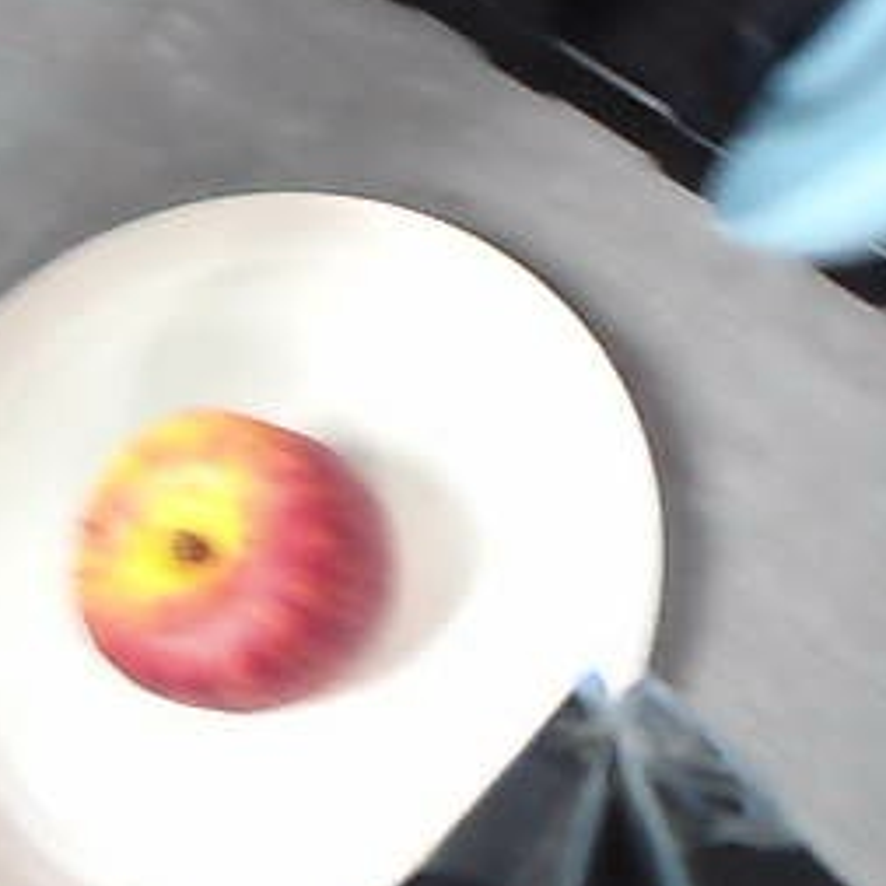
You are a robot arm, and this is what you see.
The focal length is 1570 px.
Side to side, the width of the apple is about 2.7 inches.
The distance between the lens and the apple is 13.5 inches.
